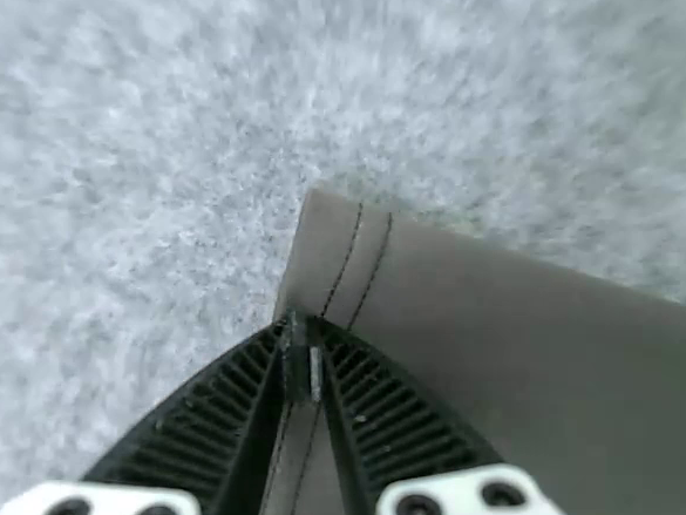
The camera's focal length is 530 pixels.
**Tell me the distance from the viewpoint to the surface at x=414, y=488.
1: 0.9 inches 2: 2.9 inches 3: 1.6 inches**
2

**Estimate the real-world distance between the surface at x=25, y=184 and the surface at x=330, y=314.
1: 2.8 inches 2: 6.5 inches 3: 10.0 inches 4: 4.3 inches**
1

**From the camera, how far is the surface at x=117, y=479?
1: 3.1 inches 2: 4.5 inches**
1

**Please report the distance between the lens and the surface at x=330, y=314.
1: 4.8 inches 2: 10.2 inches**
1

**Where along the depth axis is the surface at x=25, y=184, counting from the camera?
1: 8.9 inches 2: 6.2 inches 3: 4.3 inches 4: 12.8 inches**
3

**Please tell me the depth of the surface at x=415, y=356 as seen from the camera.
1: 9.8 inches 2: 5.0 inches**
2

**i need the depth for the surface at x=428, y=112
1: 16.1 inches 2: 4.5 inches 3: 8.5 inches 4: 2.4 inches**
2

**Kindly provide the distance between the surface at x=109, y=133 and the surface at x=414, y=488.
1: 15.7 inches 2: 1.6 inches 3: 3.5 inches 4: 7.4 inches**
3

